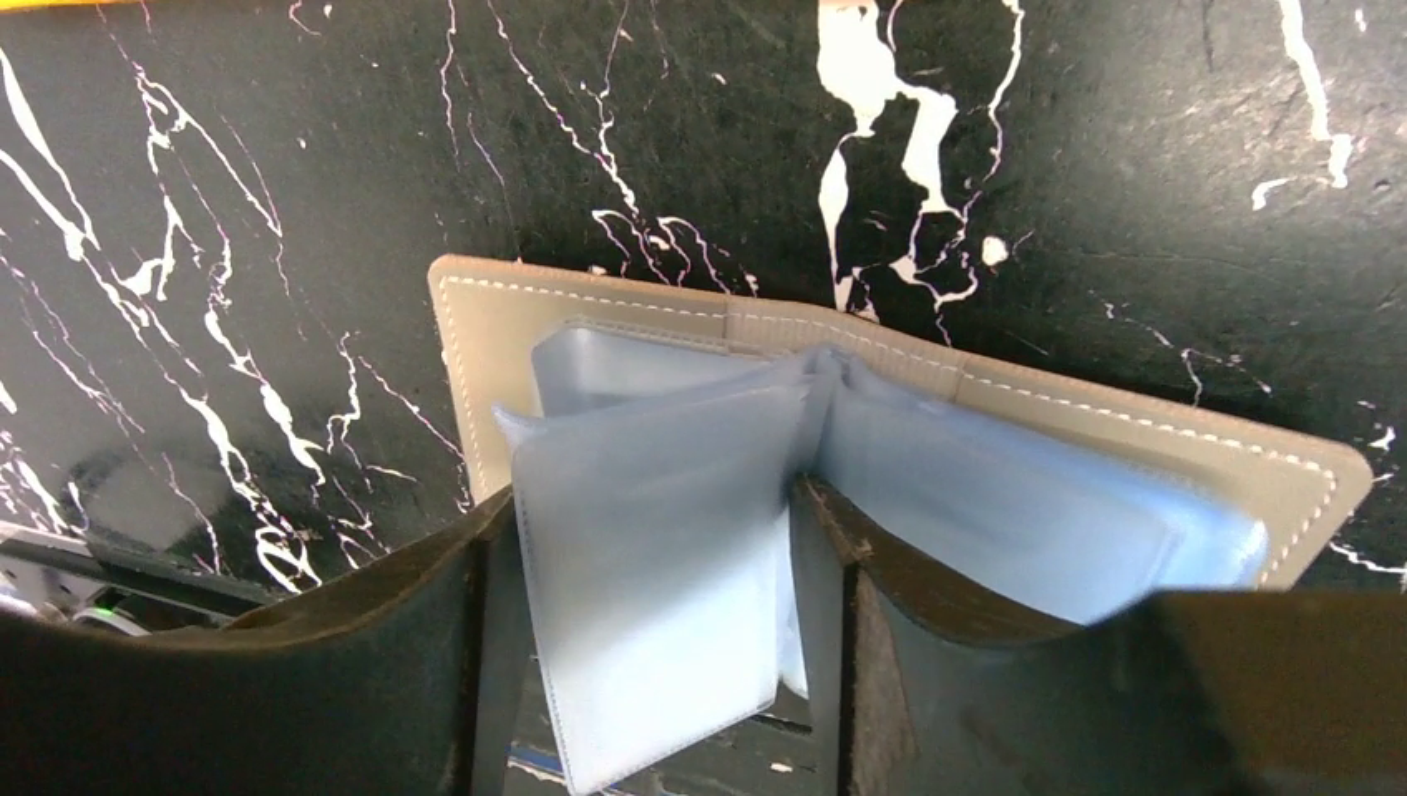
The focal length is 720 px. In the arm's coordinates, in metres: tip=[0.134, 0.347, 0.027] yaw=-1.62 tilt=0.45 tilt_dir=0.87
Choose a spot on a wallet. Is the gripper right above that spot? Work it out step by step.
Wallet: pixel (652, 398)
Going straight down, the gripper lands at: (666, 490)
Gap right in the image ≈ 0.001 m
Gap up in the image ≈ 0.027 m
Image right, in the arm's axes = (cos(yaw), sin(yaw)) = (cos(-1.62), sin(-1.62)) = (-0.049, -0.999)
Image up, in the arm's axes = (-sin(yaw), cos(yaw)) = (0.999, -0.049)
Move = gap right · image right + gap up · image up = 0.001 · (-0.049, -0.999) + 0.027 · (0.999, -0.049) = (0.027, -0.002) m
Goal = tip + move = (0.134, 0.347) + (0.027, -0.002) = (0.161, 0.345) m
Distance to move = √(0.027² + (-0.002)²) = 0.027 m
Lined up (within 0.02 m)? 0.027 ≥ 0.02, so no
